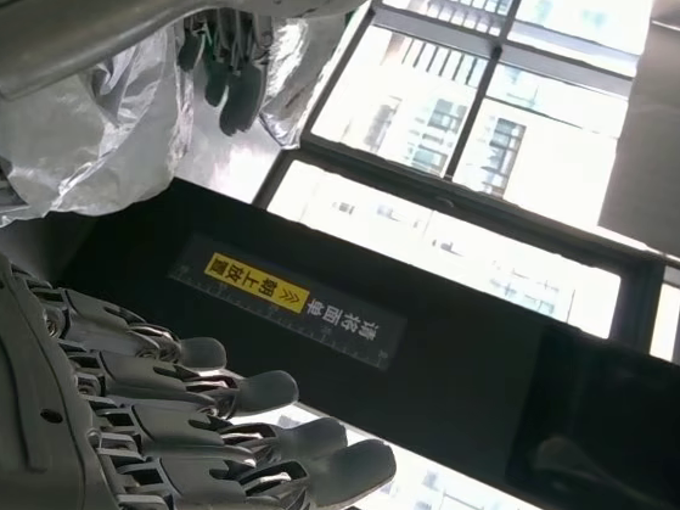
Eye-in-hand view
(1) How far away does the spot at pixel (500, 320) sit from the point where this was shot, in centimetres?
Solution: roughly 44.5cm
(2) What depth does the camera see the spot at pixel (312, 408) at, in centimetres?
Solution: roughly 40.9cm
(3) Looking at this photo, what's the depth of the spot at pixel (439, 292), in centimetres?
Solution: roughly 45.3cm
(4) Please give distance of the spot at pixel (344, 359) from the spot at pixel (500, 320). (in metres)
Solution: roughly 0.132m
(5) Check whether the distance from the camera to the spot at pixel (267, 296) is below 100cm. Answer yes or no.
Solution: yes
